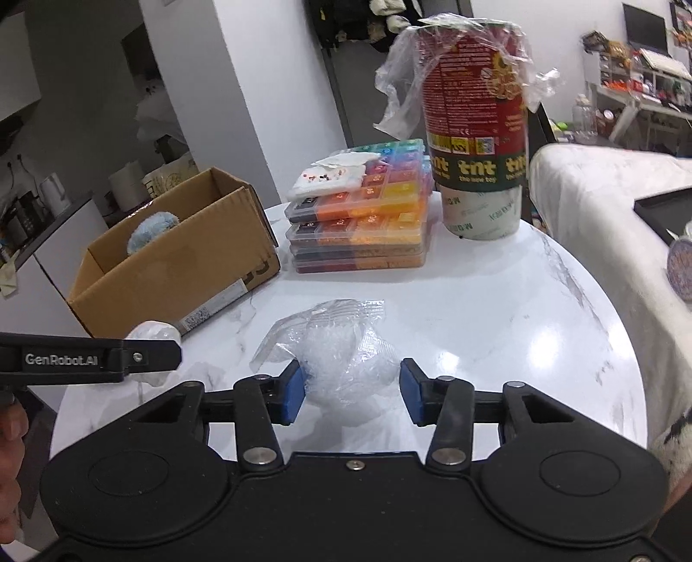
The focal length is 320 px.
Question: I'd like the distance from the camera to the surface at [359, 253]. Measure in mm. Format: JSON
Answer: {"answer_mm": 289}

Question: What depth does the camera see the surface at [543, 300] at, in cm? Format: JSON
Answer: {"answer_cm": 22.1}

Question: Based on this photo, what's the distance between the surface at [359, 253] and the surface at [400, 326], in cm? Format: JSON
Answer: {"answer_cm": 8.3}

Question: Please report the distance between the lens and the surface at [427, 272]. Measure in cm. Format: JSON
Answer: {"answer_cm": 27.8}

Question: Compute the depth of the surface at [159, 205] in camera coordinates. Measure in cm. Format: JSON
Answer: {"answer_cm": 34.1}

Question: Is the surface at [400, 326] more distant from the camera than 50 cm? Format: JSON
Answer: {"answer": false}

